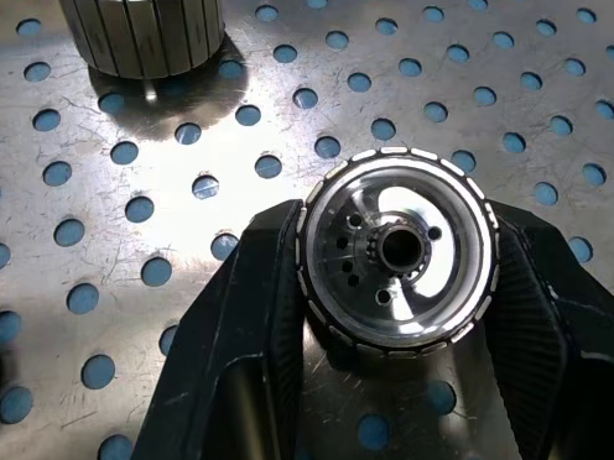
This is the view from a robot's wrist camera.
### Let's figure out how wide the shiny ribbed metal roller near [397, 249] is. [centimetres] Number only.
3.5

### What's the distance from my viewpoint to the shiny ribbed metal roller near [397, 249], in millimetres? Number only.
84

